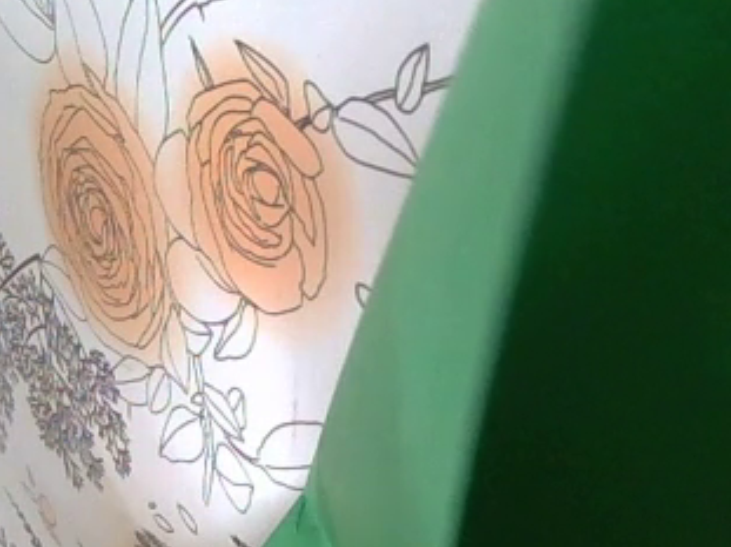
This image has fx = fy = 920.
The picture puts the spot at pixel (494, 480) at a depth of 0.073 metres.
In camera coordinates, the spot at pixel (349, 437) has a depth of 0.092 metres.
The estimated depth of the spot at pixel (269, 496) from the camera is 0.116 metres.
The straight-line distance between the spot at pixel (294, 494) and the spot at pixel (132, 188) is 0.046 metres.
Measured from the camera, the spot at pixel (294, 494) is 0.111 metres away.
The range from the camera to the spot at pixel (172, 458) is 0.136 metres.
